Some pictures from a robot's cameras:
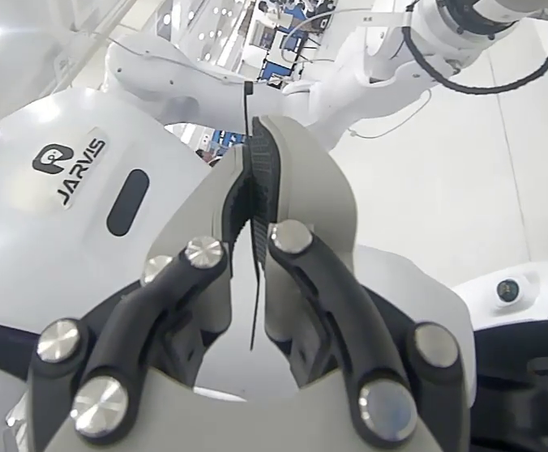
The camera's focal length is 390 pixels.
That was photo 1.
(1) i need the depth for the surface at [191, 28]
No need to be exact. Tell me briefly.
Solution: Roughly 5833 mm from the viewpoint.
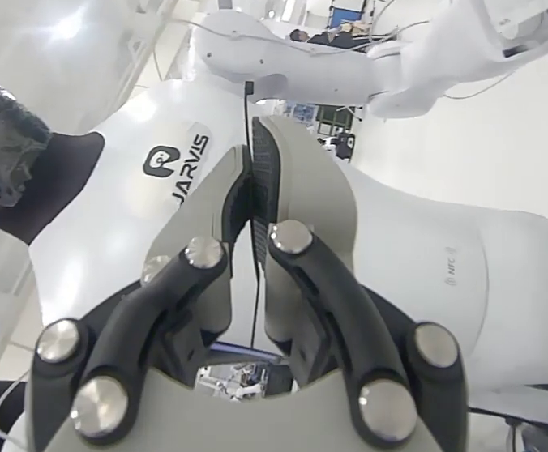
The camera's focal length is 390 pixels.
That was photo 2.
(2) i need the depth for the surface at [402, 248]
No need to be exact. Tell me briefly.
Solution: Its depth is about 415 mm.
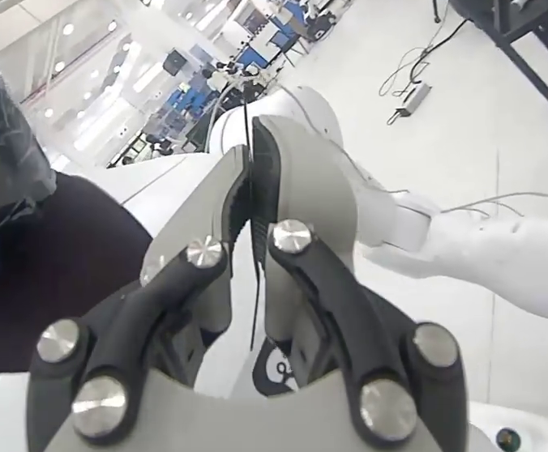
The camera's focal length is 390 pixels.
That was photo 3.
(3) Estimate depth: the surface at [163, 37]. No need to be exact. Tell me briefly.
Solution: The camera is 5054 mm from the surface at [163, 37].
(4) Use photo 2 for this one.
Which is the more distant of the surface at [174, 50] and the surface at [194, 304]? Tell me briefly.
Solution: The surface at [174, 50], it's more distant.
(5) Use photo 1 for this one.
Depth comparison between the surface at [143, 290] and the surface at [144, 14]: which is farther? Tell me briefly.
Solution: The surface at [144, 14] is further away.
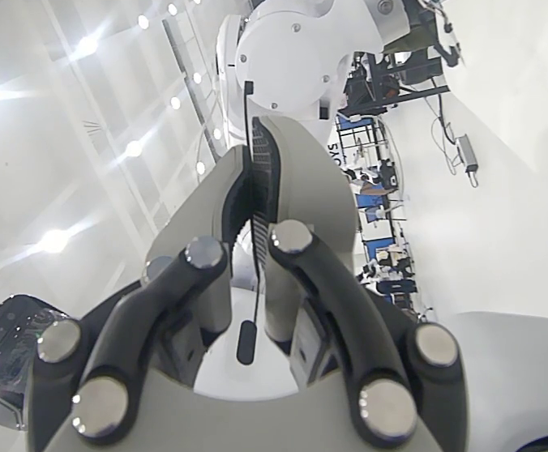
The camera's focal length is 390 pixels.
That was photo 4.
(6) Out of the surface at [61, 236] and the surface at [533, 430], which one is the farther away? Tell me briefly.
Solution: The farther one is the surface at [61, 236].
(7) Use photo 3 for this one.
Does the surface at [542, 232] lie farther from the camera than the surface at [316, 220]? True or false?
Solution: True
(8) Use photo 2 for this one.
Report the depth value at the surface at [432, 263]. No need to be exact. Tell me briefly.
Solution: Around 413 mm.
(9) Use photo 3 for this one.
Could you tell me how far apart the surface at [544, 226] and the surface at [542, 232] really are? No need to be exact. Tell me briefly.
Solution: They're about 7 mm apart.
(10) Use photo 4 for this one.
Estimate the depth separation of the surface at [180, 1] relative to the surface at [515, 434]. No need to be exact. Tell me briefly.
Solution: 5304 mm, approximately.
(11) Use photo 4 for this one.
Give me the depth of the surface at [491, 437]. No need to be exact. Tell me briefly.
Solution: Roughly 506 mm from the viewpoint.
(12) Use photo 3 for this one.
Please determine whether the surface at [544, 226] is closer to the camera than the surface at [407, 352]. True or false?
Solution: False
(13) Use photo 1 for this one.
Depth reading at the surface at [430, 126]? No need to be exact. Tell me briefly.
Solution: 2029 mm from the camera.
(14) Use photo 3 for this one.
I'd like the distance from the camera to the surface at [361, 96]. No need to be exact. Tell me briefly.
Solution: Approximately 3519 mm.
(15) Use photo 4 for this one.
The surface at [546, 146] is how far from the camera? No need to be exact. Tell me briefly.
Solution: Roughly 438 mm.
